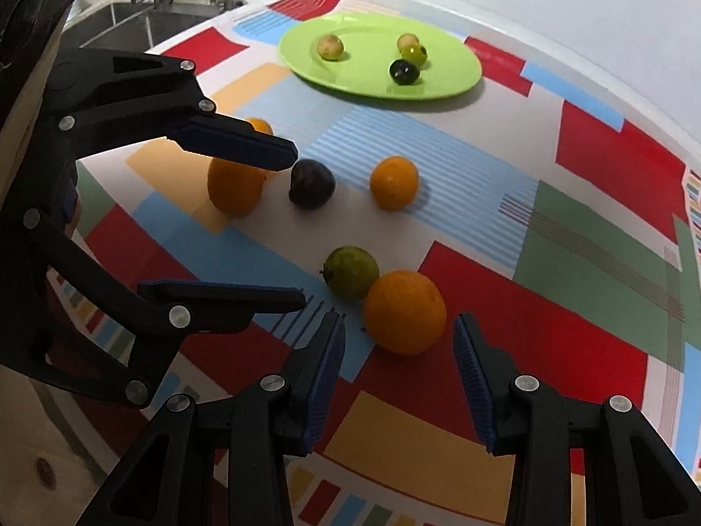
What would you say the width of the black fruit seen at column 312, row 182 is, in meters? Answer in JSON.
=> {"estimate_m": 0.026}
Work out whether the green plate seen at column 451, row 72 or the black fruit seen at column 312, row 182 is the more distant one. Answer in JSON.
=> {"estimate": "green plate"}
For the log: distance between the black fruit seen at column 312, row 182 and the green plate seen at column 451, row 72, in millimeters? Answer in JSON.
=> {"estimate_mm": 220}
